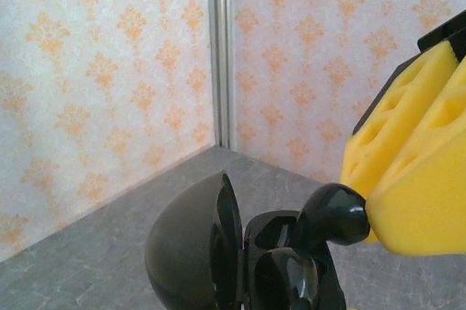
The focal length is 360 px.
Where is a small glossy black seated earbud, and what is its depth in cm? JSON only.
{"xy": [332, 216], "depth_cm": 8.2}
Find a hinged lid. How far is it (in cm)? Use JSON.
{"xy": [193, 246], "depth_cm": 6.3}
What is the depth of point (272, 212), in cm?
10.0
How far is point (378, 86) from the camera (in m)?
0.668
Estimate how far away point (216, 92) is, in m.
0.827
